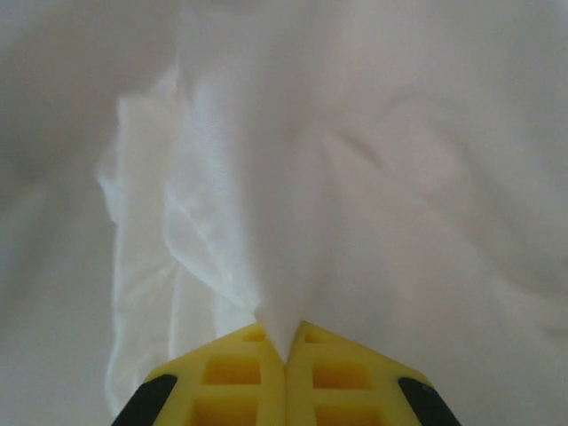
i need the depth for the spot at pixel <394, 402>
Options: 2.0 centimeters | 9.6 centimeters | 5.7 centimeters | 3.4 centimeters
5.7 centimeters

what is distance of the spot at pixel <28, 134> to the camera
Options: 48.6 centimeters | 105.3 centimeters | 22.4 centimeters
22.4 centimeters

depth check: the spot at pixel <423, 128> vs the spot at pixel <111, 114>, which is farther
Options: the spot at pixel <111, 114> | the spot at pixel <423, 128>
the spot at pixel <111, 114>

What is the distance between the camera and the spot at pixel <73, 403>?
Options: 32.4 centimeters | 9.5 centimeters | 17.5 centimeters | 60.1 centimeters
17.5 centimeters

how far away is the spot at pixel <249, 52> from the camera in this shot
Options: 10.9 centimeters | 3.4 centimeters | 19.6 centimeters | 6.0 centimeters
19.6 centimeters

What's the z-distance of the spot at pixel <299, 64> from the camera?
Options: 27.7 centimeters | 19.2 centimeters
19.2 centimeters

